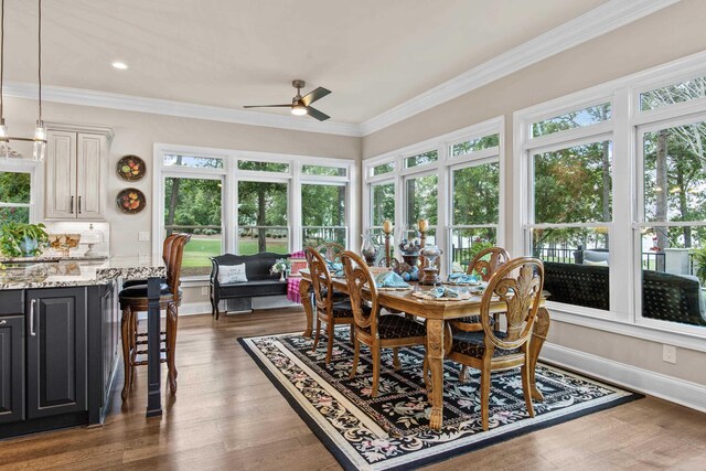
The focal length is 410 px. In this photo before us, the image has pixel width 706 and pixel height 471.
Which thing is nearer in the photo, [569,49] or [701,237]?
[701,237]

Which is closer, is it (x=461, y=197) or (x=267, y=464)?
(x=267, y=464)

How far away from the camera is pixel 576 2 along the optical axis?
10.6 feet

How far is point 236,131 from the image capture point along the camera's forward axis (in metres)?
6.30

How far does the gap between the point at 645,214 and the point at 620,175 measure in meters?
0.36

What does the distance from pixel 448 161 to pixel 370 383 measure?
10.2ft

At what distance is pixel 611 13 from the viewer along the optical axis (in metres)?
3.26

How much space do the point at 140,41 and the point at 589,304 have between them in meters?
4.81

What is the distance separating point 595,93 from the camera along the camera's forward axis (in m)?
3.45

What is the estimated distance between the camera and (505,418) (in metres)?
2.61

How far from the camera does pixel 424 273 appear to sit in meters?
3.25

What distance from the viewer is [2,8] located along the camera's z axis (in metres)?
3.31

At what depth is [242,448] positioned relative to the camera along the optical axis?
2.28 metres

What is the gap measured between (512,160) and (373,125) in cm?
304

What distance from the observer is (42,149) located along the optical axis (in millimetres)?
3240

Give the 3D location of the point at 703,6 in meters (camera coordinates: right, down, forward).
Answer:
(2.40, -1.57, 2.78)

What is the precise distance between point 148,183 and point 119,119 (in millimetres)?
928

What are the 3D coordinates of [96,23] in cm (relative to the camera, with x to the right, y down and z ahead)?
(-226, -187, 359)

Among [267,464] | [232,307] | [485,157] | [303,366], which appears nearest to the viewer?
[267,464]

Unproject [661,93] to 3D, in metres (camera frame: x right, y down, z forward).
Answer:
(2.32, -1.07, 3.06)

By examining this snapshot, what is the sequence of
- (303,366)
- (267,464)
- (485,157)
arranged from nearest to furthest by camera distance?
1. (267,464)
2. (303,366)
3. (485,157)

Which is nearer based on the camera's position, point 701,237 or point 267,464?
point 267,464

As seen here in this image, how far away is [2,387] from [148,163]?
13.2 feet
